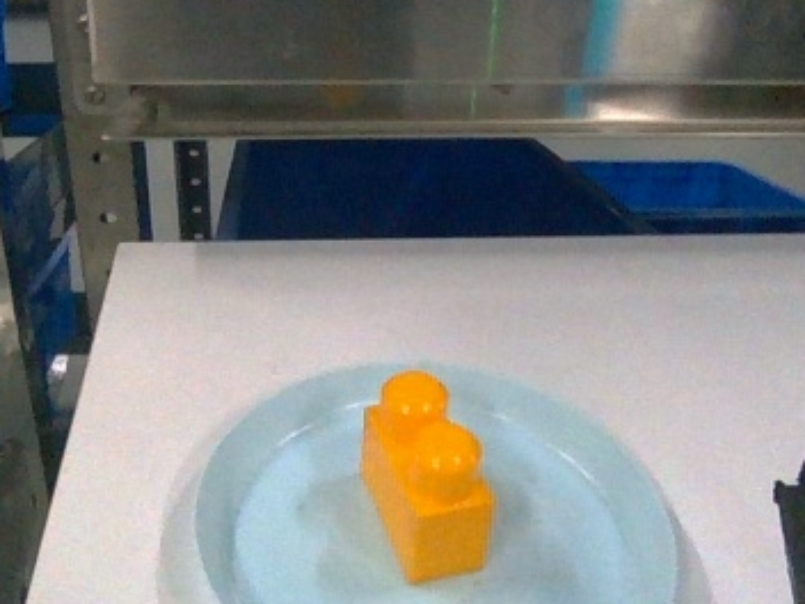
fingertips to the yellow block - 234mm.
